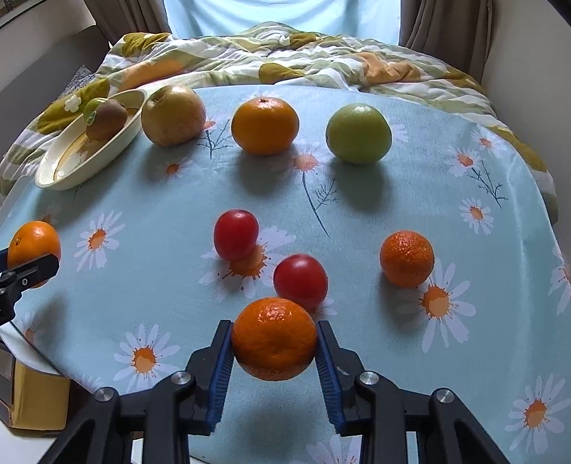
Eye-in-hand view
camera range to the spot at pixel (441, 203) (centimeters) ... 19.5
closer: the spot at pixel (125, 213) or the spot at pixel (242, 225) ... spot at pixel (242, 225)
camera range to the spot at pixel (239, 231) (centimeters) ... 16.4
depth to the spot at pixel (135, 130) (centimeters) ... 26.2
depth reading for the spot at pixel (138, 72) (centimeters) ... 70.3
